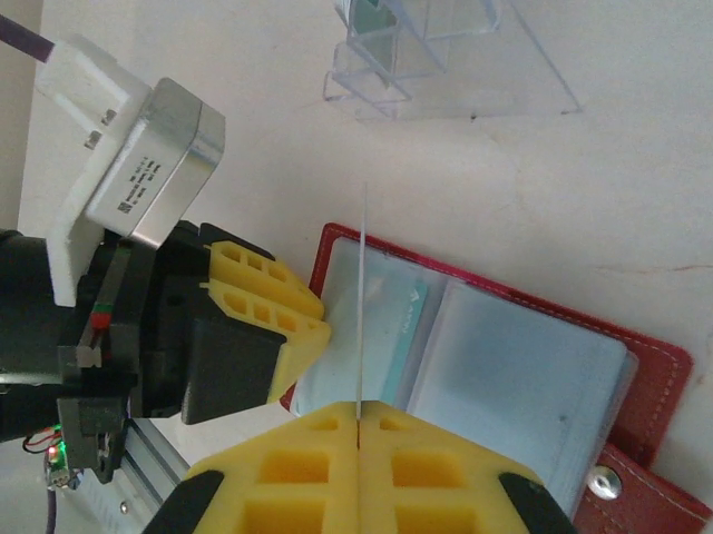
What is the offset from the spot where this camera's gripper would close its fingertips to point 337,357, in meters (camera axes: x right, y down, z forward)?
(-0.009, 0.009, 0.111)

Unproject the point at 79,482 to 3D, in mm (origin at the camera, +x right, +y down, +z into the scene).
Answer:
(-264, 207, 416)

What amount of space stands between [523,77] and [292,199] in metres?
0.129

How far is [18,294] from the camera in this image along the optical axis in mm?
148

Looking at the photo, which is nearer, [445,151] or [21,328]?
[21,328]

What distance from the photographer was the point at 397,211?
0.199 metres

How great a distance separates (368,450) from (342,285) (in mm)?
140

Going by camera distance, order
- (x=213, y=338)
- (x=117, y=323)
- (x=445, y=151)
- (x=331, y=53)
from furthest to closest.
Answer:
(x=331, y=53) → (x=445, y=151) → (x=213, y=338) → (x=117, y=323)

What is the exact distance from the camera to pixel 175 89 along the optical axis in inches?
5.47

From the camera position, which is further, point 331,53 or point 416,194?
point 331,53

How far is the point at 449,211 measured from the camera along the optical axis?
0.183 meters

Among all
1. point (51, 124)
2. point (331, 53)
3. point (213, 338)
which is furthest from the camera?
point (51, 124)

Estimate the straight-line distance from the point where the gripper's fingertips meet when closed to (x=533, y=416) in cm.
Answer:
7.9

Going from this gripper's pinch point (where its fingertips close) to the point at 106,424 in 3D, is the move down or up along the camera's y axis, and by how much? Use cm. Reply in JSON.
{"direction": "down", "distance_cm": 1.9}

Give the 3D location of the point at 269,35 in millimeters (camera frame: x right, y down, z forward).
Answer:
(-50, -135, 253)

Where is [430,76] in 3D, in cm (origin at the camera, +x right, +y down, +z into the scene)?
(3.3, -8.3, 18.9)

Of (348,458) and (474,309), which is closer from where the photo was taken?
(348,458)

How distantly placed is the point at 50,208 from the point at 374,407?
531 mm

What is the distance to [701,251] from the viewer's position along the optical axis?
13.2cm

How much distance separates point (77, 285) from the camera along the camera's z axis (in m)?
0.147

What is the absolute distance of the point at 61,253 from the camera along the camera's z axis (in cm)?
13.4

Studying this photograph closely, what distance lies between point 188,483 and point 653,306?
5.66 inches

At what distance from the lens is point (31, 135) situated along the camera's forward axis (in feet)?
1.714

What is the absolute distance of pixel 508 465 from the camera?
0.216 ft

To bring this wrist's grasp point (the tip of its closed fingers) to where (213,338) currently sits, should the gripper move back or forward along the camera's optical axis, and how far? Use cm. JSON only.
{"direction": "forward", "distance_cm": 6.3}

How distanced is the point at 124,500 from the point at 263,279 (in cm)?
29.1

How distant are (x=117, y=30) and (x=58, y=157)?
0.555ft
